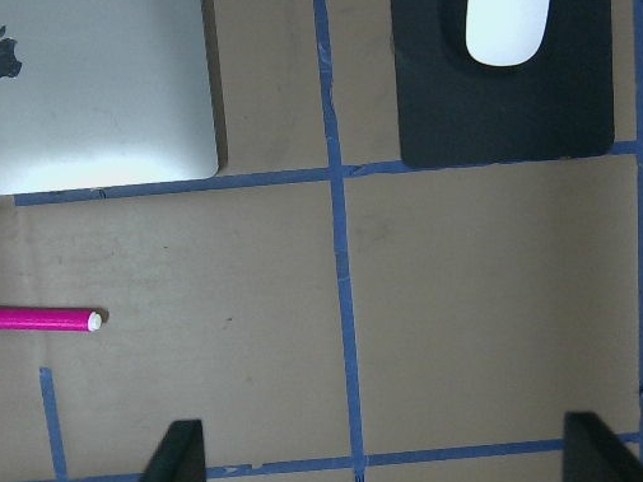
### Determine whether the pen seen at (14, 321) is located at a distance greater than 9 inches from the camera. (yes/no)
yes

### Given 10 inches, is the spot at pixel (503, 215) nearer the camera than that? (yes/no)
no

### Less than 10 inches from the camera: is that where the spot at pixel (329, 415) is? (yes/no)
no

